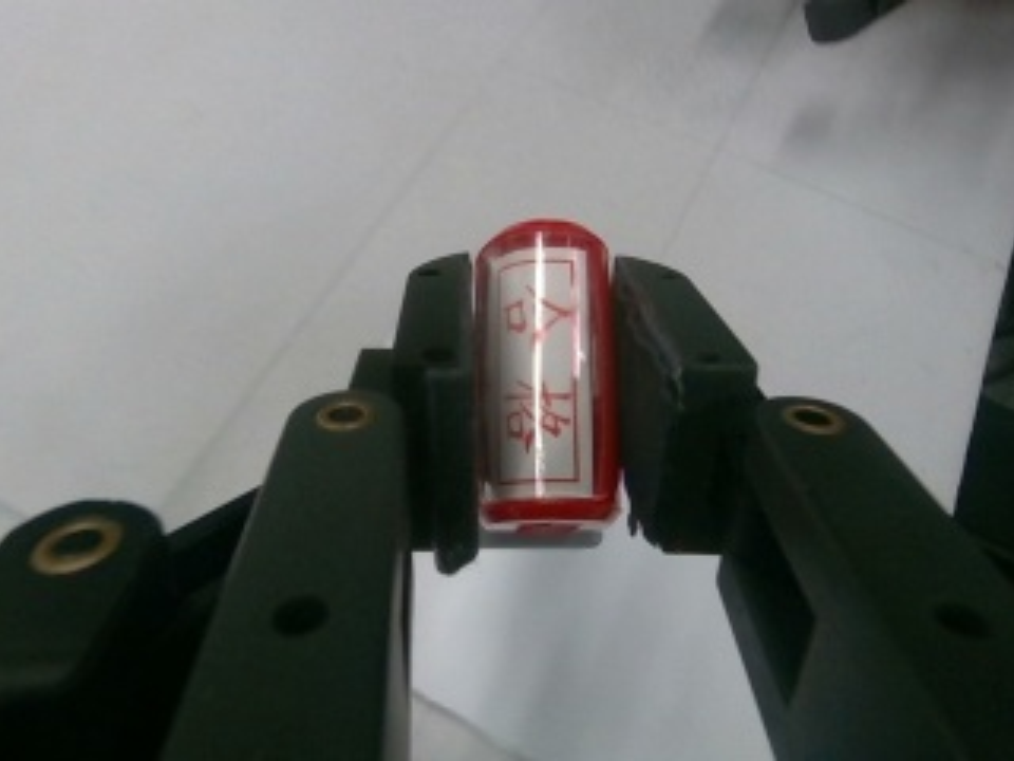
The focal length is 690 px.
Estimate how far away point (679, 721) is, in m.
0.17
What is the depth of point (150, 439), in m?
0.20
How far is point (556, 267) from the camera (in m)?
0.11
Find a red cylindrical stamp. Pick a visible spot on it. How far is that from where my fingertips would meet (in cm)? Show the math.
Where the fingertips would meet: at (524, 350), depth ≈ 10.8 cm
Red cylindrical stamp: at (543, 264), depth ≈ 10.8 cm
Forward = object depth − fingertip depth = 10.8 − 10.8 = 0.0 cm
Right of the fingertips ≈ 0.3 cm
Down from the fingertips ≈ -1.4 cm
Distance = √(forward² + right² + down²) = √(0.0² + 0.3² + (-1.4)²) = 1.4 cm
